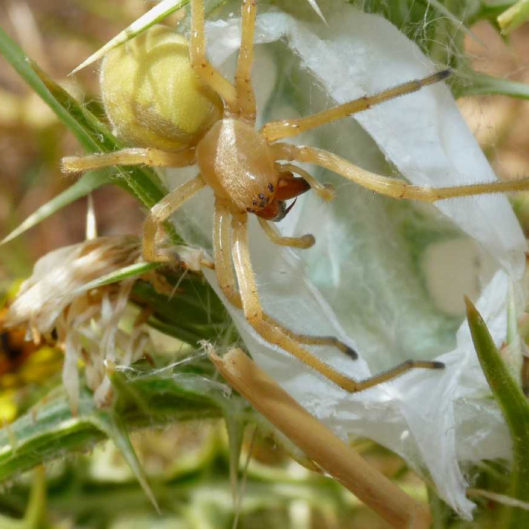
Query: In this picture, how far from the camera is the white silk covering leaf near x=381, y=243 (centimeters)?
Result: 7.0 centimeters
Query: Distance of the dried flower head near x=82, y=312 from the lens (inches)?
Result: 2.6 inches
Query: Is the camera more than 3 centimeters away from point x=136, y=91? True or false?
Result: True
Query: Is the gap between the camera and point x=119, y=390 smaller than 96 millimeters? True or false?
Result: True
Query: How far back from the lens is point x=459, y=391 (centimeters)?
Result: 6.4 centimeters
